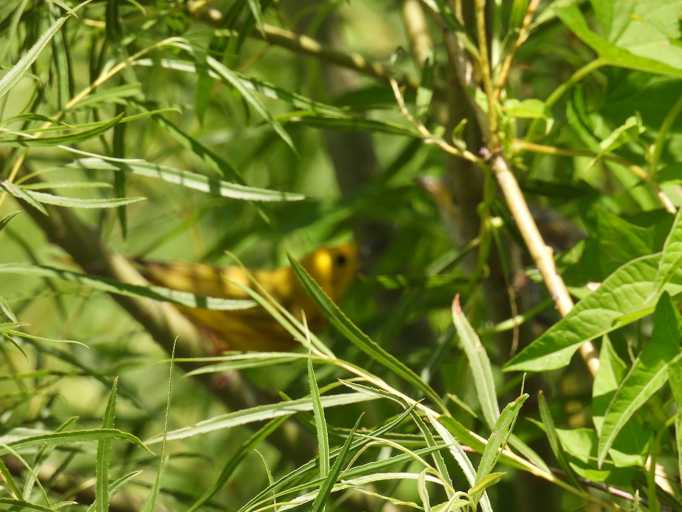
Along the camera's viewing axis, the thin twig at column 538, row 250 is 38.6 cm out.
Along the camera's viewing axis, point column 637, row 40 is 40.5 cm out.
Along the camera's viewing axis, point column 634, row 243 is 39.3 cm out.
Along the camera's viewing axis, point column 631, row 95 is 43.6 cm out.
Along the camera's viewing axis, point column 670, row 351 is 34.0 cm out.
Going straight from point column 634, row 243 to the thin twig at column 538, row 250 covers 4.0 cm.
